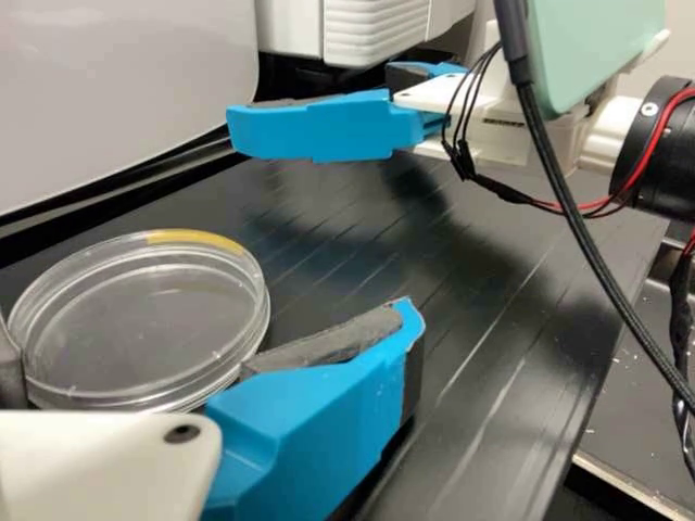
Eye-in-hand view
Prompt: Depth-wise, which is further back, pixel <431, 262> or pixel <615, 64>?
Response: pixel <431, 262>

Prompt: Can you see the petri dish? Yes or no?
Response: yes

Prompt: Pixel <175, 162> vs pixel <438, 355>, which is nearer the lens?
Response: pixel <438, 355>

